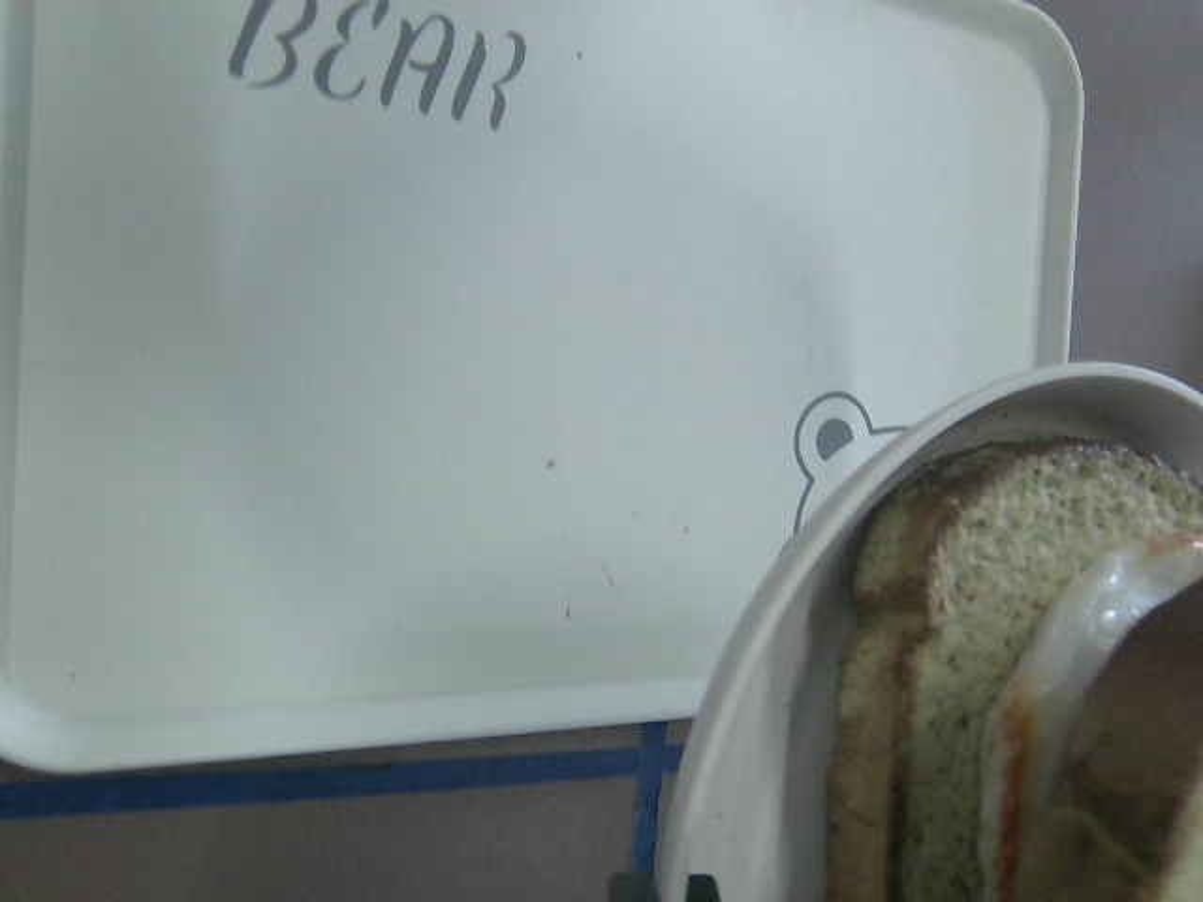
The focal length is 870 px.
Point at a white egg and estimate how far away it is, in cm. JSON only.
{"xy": [1072, 630], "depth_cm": 16.4}
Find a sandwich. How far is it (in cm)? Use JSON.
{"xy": [980, 545], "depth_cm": 17.2}
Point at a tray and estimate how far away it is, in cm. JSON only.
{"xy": [448, 339], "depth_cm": 25.9}
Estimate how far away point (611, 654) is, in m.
0.28
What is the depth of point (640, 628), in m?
0.29
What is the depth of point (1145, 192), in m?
0.38
